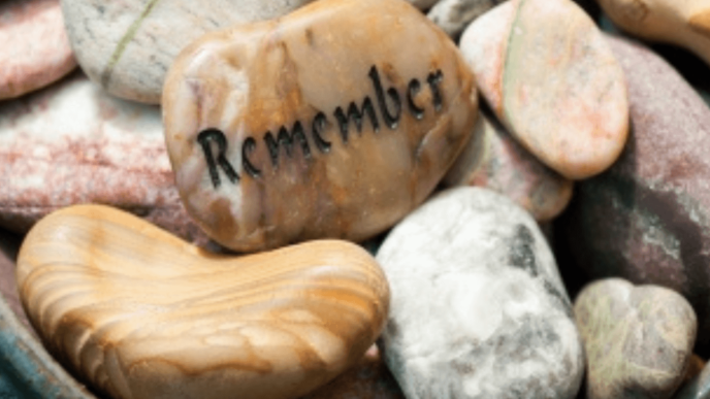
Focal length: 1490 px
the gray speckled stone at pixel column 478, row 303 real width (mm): 36
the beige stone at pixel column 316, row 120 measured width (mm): 58
